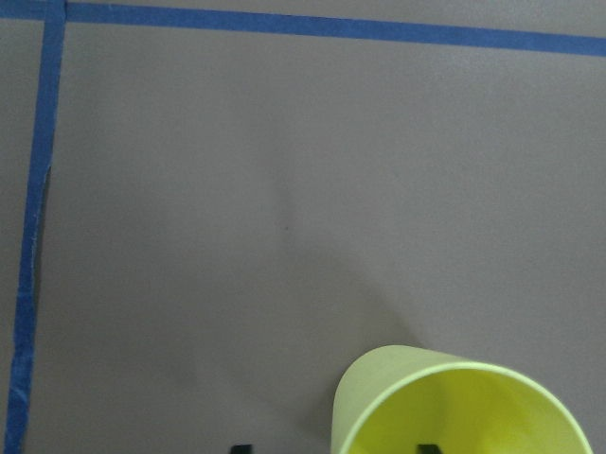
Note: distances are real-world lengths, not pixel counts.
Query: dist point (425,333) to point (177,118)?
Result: Approx. 15.5 centimeters.
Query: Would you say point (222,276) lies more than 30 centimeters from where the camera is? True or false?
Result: False.
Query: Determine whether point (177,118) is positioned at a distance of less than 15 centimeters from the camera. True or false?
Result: False.
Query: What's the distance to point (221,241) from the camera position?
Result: Approx. 20.6 centimeters.
